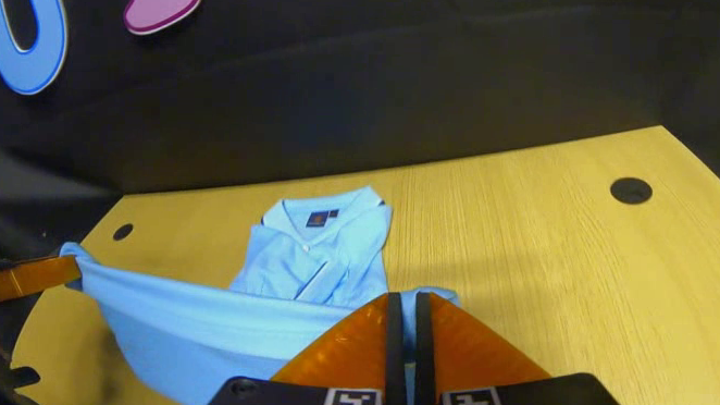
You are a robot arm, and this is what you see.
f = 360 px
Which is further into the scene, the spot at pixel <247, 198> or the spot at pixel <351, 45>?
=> The spot at pixel <247, 198>
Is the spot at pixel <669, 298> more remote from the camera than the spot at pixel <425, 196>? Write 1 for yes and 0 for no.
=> 0
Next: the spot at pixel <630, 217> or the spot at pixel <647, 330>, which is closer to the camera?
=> The spot at pixel <647, 330>
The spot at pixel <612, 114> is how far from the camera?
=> ~379 millimetres
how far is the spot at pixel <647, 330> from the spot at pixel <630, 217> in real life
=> ~154 millimetres
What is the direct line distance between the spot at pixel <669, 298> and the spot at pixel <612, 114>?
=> ~315 millimetres
